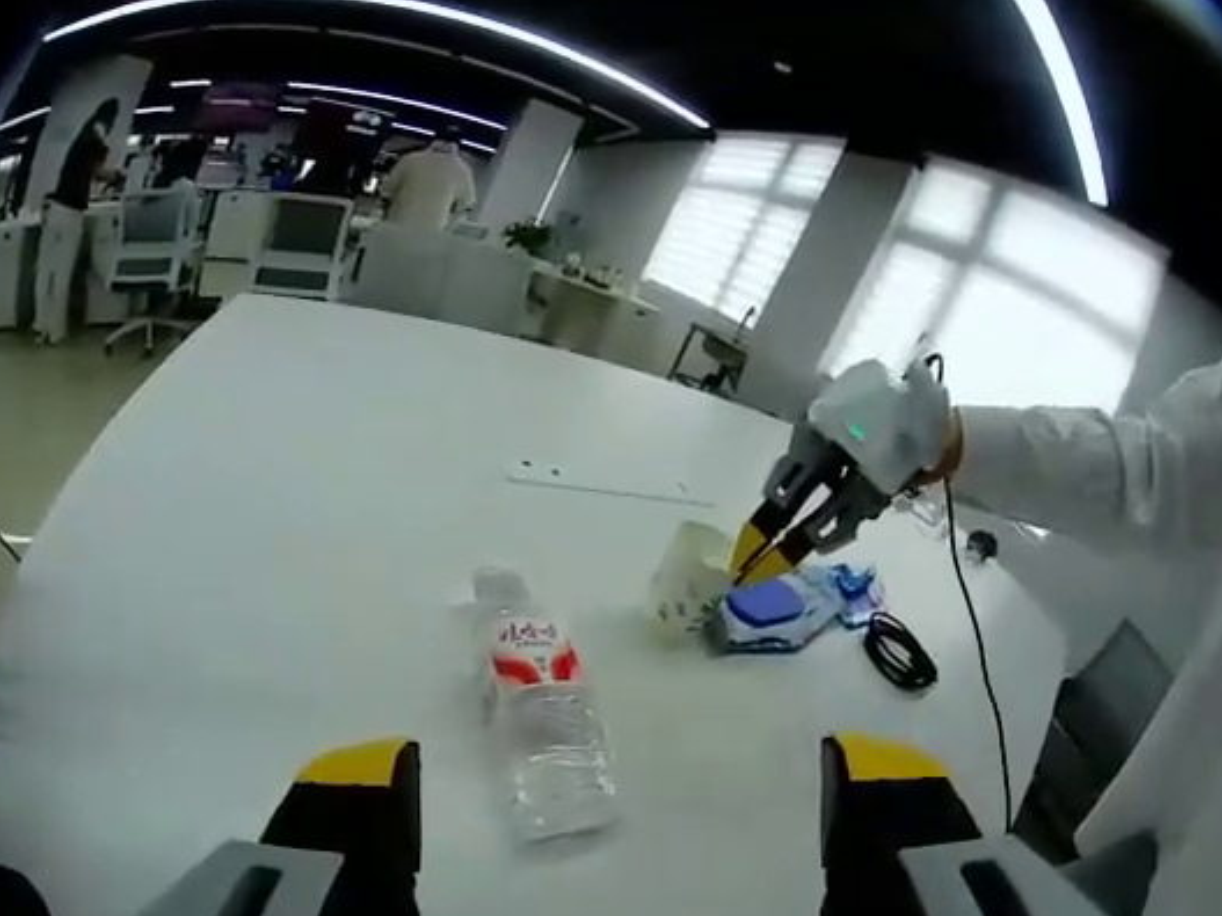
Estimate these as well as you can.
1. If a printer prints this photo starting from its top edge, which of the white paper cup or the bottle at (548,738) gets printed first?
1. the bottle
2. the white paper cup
2
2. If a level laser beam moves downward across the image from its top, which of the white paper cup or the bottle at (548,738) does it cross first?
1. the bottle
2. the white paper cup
2
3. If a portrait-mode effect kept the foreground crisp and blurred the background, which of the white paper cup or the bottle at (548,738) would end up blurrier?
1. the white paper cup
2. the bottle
1
